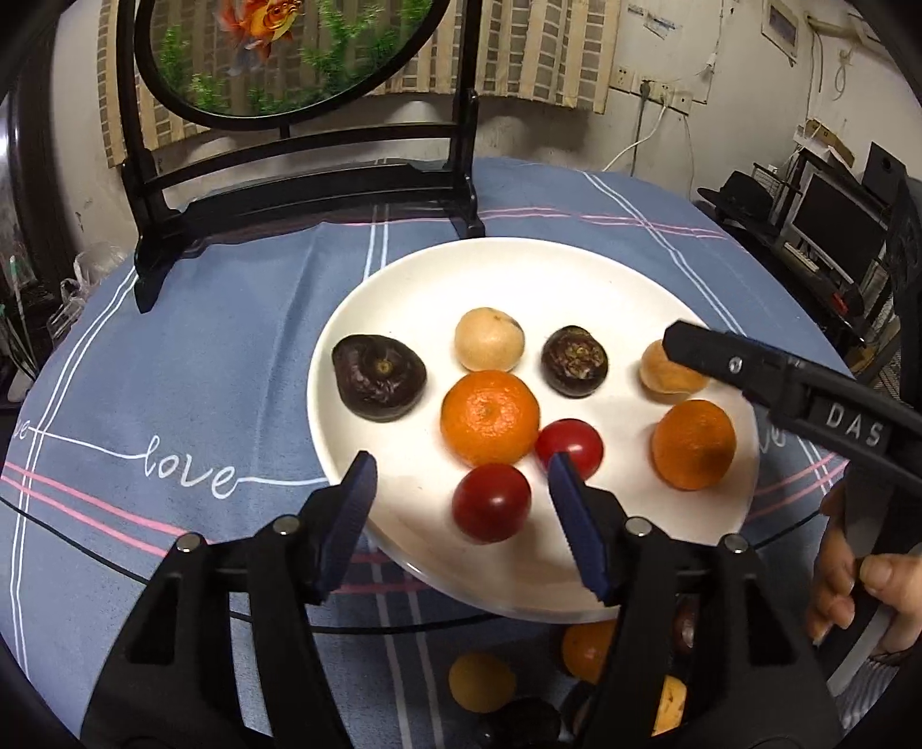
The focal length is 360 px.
So which is further, the dark purple fruit near (379, 373) or the white plate near (548, 284)? Answer in a sentence.
Of the dark purple fruit near (379, 373) and the white plate near (548, 284), the more distant from the viewpoint is the white plate.
Looking at the dark purple fruit near (379, 373), how wide is it? Answer in a sentence.
In reality, the dark purple fruit near (379, 373) is 4.6 cm wide.
